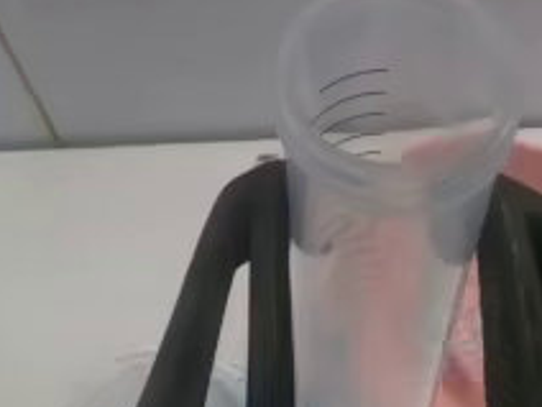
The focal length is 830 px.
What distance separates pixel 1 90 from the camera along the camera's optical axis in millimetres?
445

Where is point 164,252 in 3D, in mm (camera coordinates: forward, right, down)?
(436, -55, 26)

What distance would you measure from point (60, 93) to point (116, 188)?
58 mm

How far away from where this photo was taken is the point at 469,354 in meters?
0.37

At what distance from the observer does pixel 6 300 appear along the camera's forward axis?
0.43m

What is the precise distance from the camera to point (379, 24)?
117mm

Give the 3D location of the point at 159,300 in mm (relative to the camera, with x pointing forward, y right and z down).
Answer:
(421, -55, 49)

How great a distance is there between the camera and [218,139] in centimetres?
47.4

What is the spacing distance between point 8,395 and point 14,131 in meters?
0.15

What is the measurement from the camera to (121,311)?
1.381 feet

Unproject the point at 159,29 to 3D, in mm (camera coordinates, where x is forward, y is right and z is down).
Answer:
(404, -52, -83)

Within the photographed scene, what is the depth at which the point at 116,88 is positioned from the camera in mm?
440

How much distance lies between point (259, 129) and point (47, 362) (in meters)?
0.17

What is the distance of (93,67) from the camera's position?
1.408 ft

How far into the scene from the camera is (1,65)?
0.43 metres
